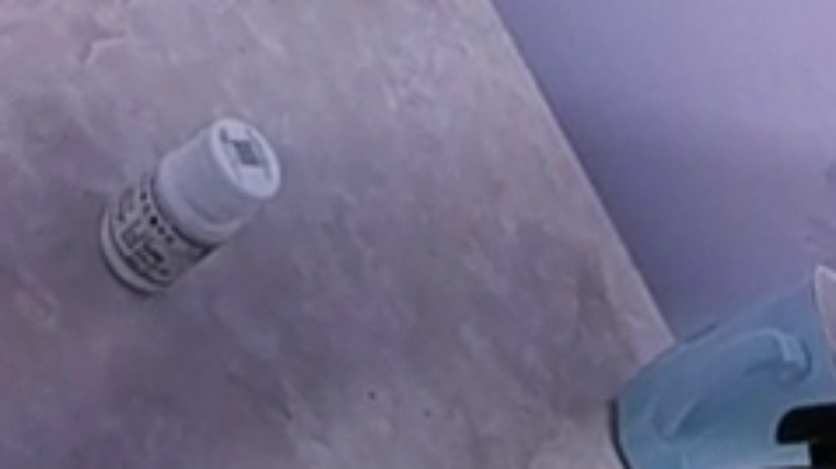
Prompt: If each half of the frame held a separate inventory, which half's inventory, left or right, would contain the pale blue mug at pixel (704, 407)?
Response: Right.

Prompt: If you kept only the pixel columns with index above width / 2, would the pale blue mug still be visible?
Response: Yes.

